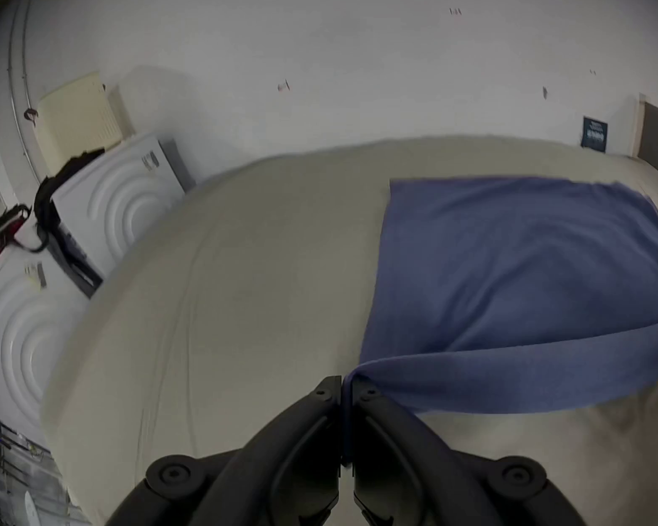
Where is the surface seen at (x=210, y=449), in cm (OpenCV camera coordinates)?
(-11.9, 17.6, 16.5)

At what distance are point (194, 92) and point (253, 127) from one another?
0.352 m

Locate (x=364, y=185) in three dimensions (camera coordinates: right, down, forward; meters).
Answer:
(0.067, -0.151, 0.447)

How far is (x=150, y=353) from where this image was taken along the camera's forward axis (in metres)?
0.270

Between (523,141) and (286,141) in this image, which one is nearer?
(523,141)

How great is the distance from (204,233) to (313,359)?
39.5 centimetres

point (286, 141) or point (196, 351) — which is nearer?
point (196, 351)

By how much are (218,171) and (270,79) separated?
52.1 centimetres

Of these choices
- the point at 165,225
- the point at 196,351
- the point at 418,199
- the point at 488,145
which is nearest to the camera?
the point at 196,351

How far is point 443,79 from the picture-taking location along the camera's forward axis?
608mm

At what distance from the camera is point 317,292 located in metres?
0.275

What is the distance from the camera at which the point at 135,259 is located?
0.517 m

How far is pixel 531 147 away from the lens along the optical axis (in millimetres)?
482

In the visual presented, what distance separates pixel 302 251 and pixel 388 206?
0.152 m

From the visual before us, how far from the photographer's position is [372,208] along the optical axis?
1.234 ft

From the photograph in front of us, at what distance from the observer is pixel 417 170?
45.7 cm

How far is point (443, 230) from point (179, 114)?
1.238m

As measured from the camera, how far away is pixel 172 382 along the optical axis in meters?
0.229

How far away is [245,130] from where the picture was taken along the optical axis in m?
0.893

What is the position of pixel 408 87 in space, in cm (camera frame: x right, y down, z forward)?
(26.4, -62.2, 66.2)

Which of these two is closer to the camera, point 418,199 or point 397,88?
point 418,199

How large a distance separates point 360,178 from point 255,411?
444mm

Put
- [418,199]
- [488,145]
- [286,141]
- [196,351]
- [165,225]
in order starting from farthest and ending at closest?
1. [286,141]
2. [165,225]
3. [488,145]
4. [418,199]
5. [196,351]
